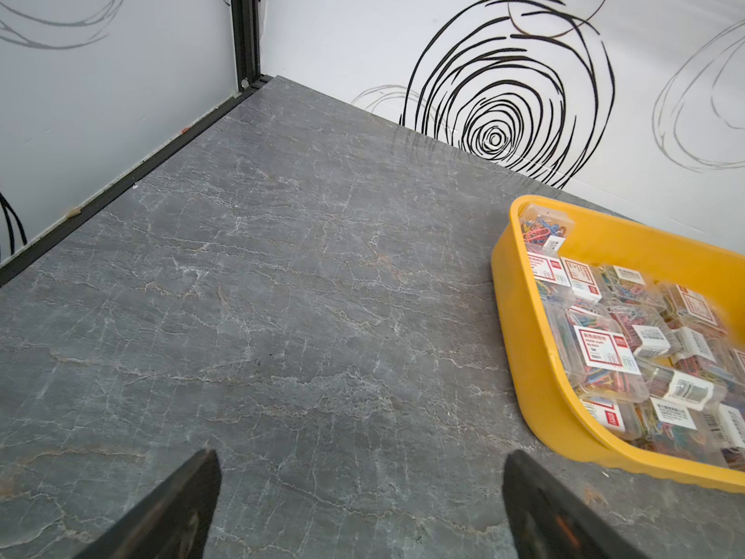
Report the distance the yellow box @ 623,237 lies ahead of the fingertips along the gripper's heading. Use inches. 11.1 in.
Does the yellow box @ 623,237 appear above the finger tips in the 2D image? Yes.
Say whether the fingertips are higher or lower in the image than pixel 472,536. In the image, the fingertips appear higher than pixel 472,536.
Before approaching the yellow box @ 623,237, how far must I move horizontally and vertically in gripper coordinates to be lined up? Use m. The gripper should go 0.303 m to the right and 0.031 m down.
